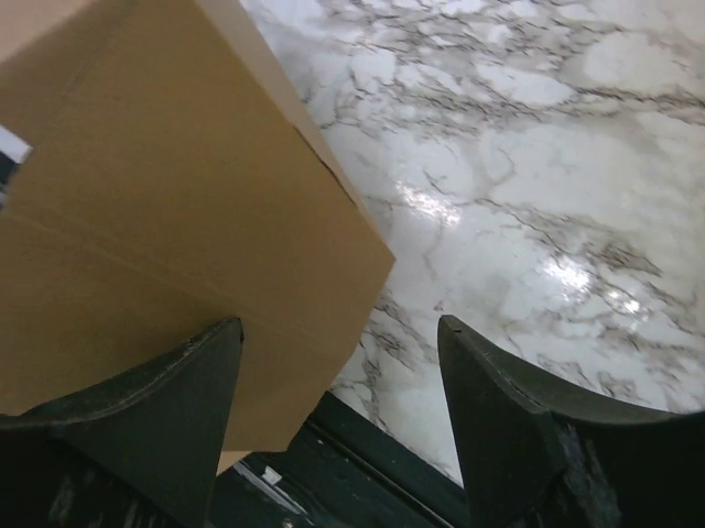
From the camera, how far is the spot at pixel <446, 309> in m? Round it. Answer in JSON.
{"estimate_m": 0.34}
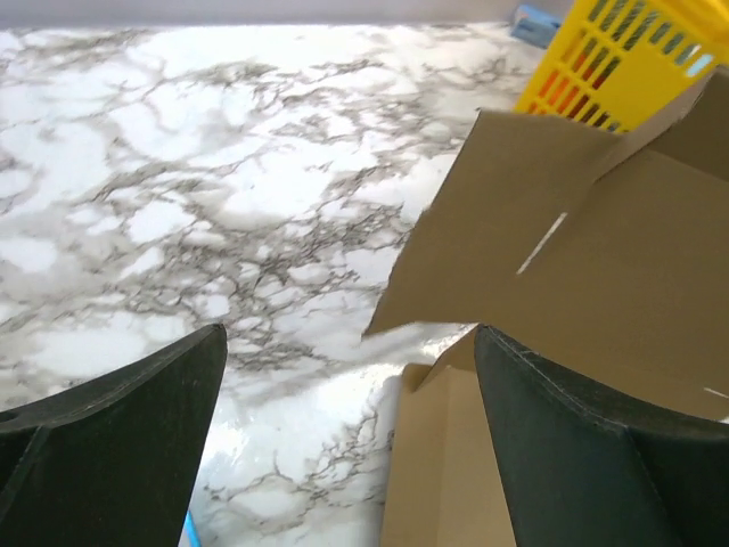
From the camera, how far is the spot at pixel <457, 521> in m? Round it. Answer in JSON.
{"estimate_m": 0.37}
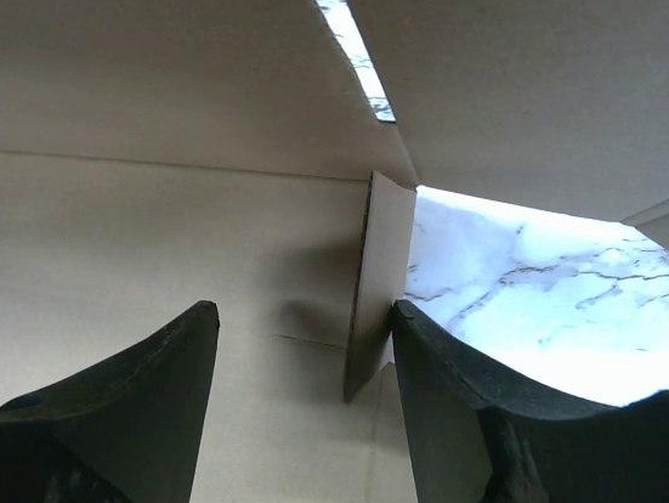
From the camera, how far is the spot at pixel <567, 62> in m? Round it. Answer in JSON.
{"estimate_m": 0.08}
